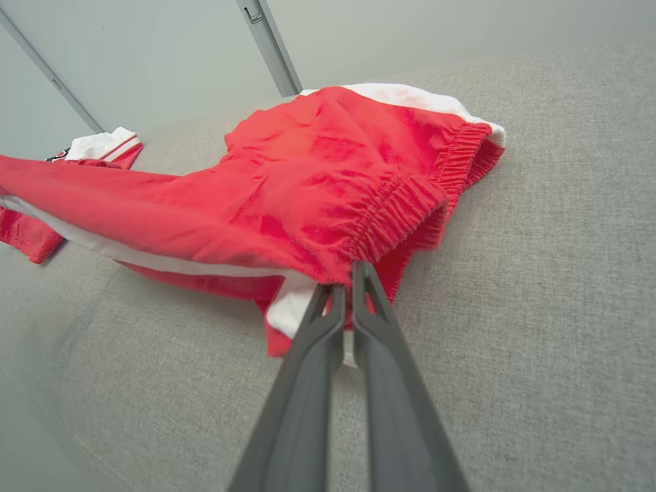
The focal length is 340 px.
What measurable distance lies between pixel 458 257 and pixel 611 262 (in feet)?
0.20

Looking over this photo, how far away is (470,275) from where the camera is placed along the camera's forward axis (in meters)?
0.16

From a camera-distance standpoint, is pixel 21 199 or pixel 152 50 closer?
pixel 21 199

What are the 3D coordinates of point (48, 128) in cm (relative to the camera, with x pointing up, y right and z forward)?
(38.3, -91.0, 109.3)

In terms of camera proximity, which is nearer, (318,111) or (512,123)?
(512,123)

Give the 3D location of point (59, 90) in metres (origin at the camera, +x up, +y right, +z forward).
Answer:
(0.516, -0.889, 1.107)

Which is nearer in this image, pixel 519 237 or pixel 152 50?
pixel 519 237

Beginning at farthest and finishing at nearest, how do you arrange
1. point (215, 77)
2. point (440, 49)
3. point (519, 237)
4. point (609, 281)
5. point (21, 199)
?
point (215, 77) > point (440, 49) > point (21, 199) > point (519, 237) > point (609, 281)

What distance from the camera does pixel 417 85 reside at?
1.060ft

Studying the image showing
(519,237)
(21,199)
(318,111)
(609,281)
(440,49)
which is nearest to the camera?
(609,281)

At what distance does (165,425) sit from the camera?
18.7cm

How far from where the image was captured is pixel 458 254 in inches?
6.56

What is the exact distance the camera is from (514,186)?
7.23 inches

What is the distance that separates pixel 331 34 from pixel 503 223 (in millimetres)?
644

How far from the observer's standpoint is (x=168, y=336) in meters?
0.22

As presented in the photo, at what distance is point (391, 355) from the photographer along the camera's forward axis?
2.75 inches

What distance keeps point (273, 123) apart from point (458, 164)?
0.20m

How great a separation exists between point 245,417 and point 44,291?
30.9cm

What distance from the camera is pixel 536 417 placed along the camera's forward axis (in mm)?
113

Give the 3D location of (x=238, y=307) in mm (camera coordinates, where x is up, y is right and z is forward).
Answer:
(-37, -54, 205)

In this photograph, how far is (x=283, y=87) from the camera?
2.610 feet

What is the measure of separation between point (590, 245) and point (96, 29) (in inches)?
46.61

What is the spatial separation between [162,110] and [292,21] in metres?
0.55
